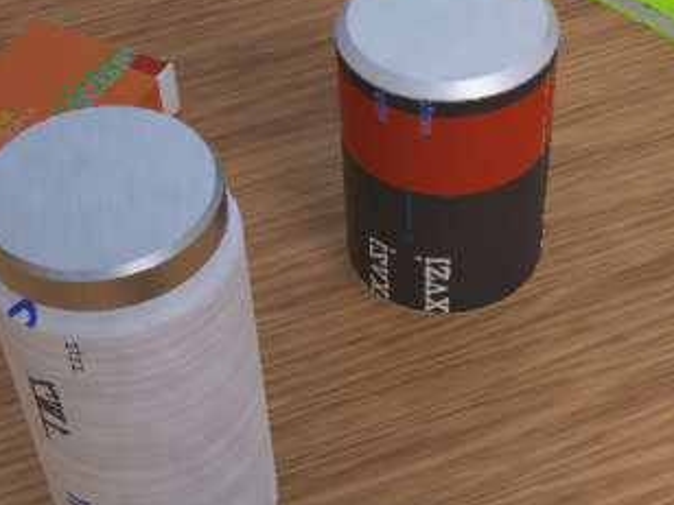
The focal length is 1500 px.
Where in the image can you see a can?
(445, 132)

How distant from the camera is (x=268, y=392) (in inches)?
20.87

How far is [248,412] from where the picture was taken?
43.6 cm

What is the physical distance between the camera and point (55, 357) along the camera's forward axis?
1.275ft

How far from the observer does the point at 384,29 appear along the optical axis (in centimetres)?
49.2

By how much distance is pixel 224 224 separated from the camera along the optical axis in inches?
15.43

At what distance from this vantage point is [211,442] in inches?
16.72

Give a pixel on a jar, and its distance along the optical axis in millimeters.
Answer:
[132,342], 383 millimeters

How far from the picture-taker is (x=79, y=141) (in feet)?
1.32
